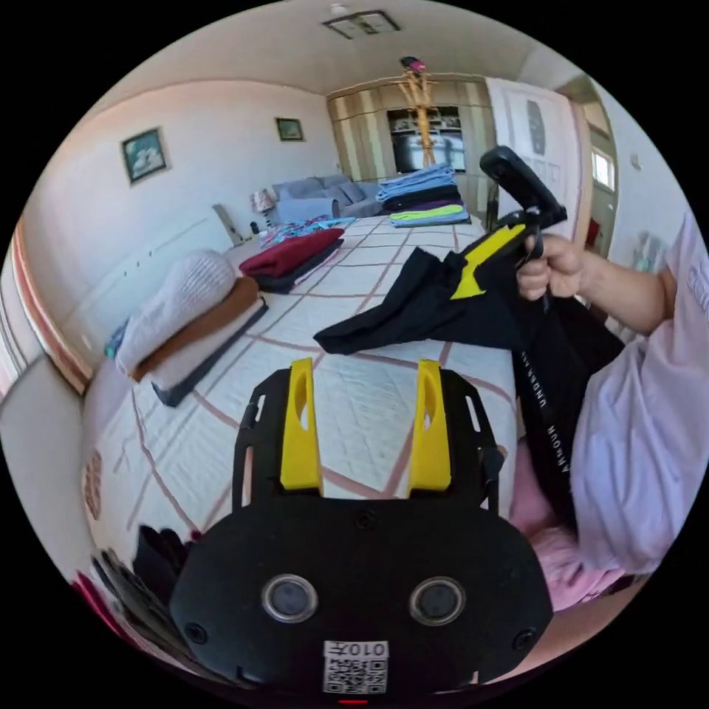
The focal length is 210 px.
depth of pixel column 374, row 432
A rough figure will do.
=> 0.29 metres
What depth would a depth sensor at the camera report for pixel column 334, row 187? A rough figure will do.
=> 2.92 metres
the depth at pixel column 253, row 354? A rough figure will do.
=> 0.48 metres
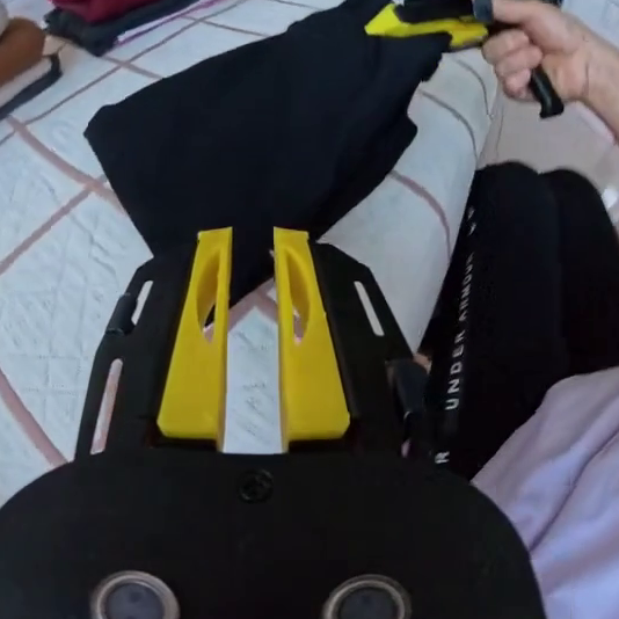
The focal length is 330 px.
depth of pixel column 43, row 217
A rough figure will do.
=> 0.27 metres
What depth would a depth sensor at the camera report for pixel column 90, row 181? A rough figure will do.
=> 0.29 metres
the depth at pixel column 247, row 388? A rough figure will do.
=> 0.25 metres
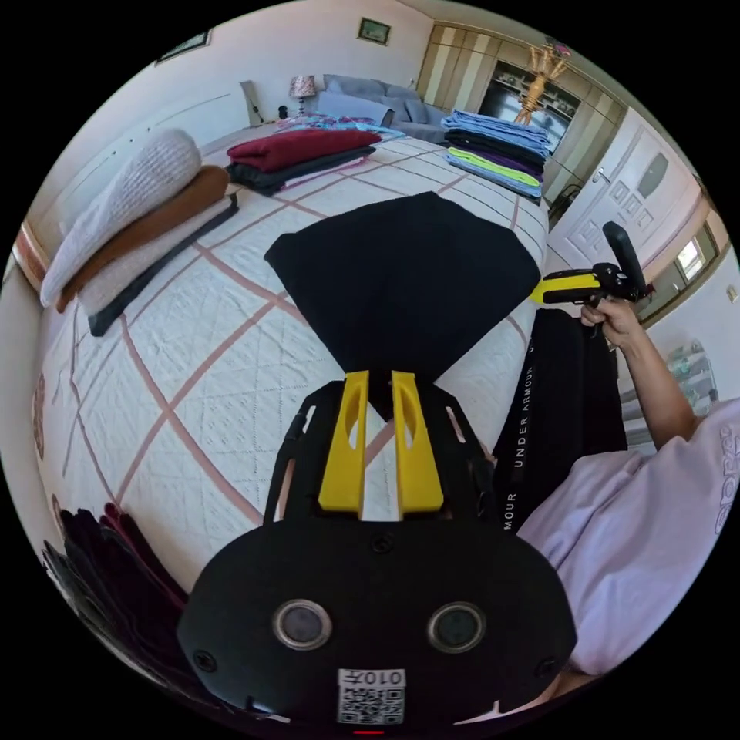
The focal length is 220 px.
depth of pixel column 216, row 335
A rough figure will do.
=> 0.25 metres
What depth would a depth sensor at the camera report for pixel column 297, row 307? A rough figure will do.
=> 0.27 metres
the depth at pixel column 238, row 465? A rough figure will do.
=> 0.20 metres
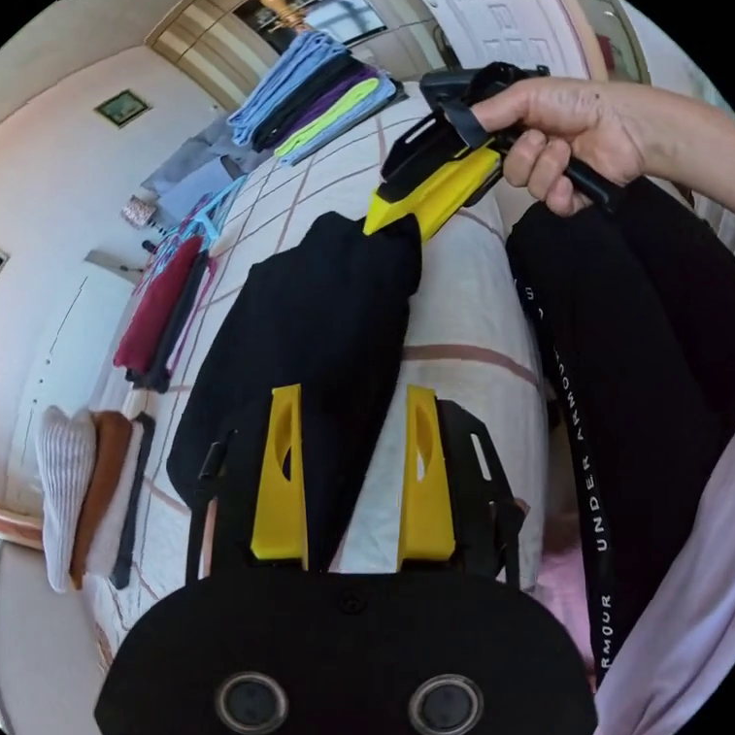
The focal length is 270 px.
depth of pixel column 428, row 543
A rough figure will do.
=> 0.06 metres
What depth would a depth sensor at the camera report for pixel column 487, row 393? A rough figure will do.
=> 0.21 metres
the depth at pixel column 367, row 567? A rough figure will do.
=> 0.19 metres
